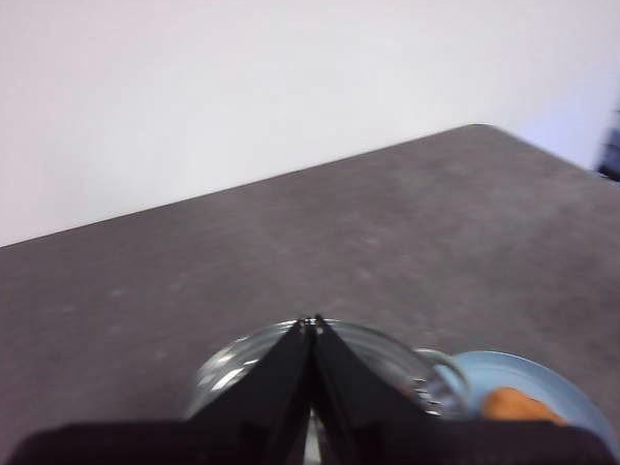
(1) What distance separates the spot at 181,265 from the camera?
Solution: roughly 73.9 cm
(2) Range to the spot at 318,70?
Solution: roughly 88.2 cm
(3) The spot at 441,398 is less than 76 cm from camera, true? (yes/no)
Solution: yes
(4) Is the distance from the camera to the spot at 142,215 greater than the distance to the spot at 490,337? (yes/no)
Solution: yes
